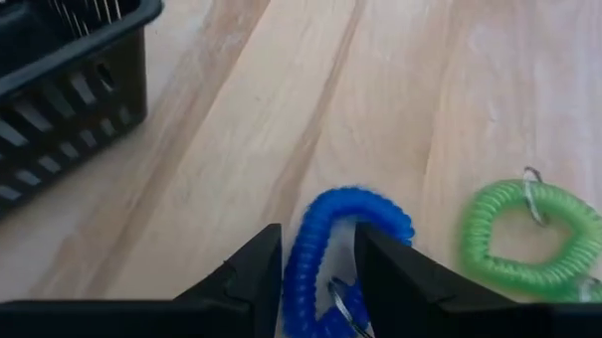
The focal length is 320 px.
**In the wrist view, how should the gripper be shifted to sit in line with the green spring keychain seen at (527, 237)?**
80 mm right and 6 mm down

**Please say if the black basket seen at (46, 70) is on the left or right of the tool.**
Left

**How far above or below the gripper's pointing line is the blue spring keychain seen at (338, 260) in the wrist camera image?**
8 mm down

